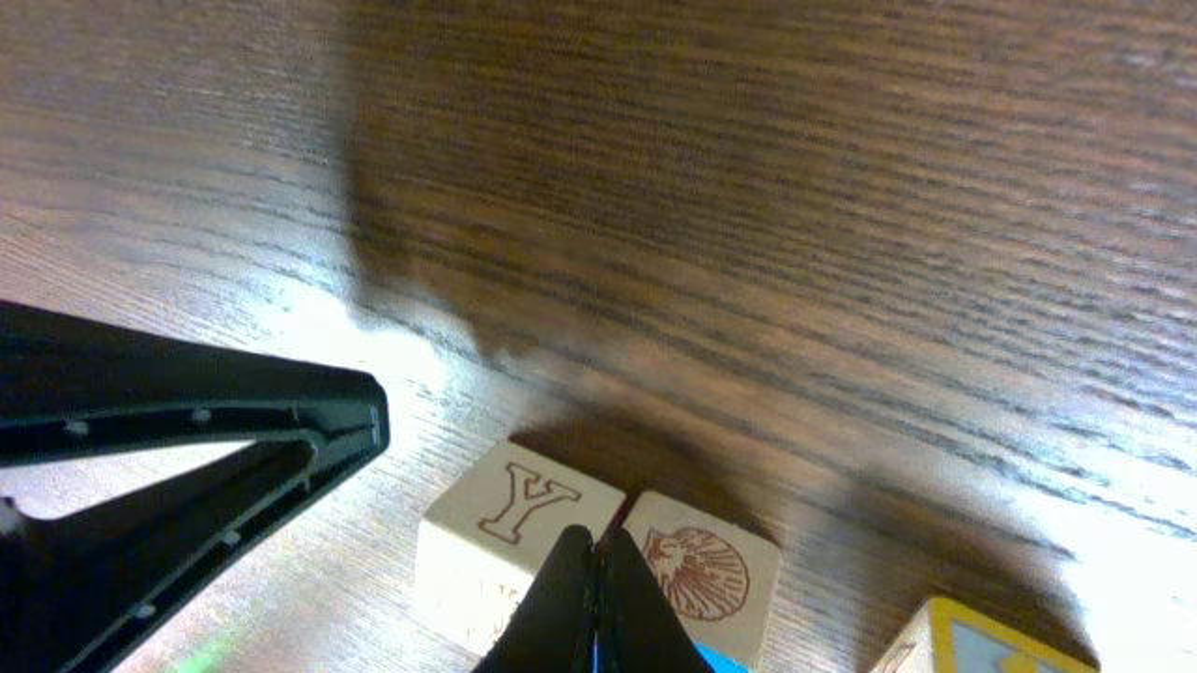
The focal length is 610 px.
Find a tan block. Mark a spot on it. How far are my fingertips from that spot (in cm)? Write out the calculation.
Where the fingertips would meet: pixel (591, 557), depth ≈ 9.5 cm
Tan block: pixel (492, 524), depth ≈ 11.1 cm
Ahead = object depth - fingertip depth = 11.1 - 9.5 = 1.6 cm
Right of the fingertips ≈ -1.8 cm
Down from the fingertips ≈ 0.0 cm
Distance = √(ahead² + right² + down²) = √(1.6² + (-1.8)² + 0.0²) = 2.4 cm
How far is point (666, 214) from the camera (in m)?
0.104
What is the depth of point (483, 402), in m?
0.136
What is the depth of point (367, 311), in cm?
14.0
